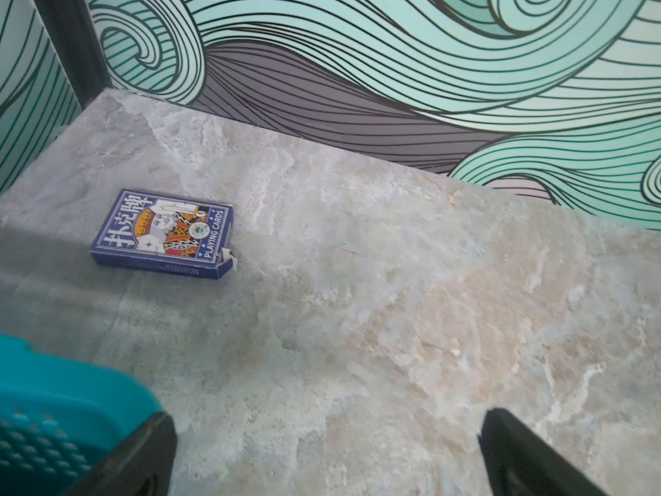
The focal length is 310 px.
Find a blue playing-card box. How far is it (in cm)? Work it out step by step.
Pixel: (159, 233)
Edges: (103, 225), (226, 240)
Size in the image = √((226 − 103)² + (240 − 225)²) = 124 px
Physical size ≈ 9.1 cm
Depth = focal length × physical size / size in the image = 310 × 9.1 / 124 = 22.8 cm
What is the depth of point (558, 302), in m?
0.305
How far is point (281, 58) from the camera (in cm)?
33.0
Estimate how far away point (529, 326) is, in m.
0.282
